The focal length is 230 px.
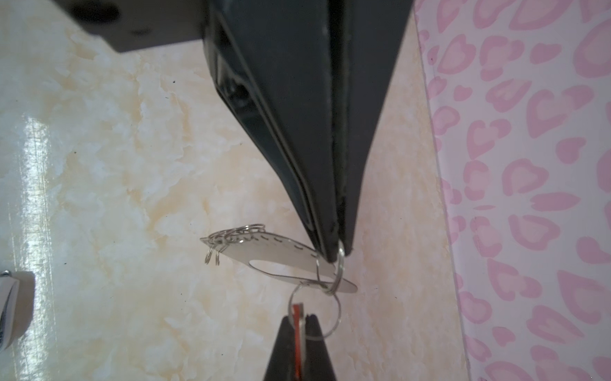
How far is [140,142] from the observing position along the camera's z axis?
25.7 cm

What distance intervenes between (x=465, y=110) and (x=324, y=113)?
567mm

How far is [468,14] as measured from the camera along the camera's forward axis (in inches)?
19.42

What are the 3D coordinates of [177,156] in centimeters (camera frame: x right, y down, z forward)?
(-15.3, -3.8, 27.3)

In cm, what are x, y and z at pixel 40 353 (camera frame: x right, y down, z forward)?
(-23.6, 13.5, 19.6)

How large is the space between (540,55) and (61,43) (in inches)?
26.26

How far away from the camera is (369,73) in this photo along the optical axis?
0.06 metres

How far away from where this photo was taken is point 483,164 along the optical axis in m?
0.47

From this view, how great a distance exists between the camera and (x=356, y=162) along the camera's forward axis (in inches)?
2.68

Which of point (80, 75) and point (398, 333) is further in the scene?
point (398, 333)

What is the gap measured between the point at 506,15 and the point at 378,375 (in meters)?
0.63

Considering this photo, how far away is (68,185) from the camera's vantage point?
0.728ft

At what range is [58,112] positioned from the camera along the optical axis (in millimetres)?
227

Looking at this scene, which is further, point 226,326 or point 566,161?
point 566,161

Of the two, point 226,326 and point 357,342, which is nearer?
point 226,326

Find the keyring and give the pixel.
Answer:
[276, 253]

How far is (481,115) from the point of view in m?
0.48

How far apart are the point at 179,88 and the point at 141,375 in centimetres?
30.1
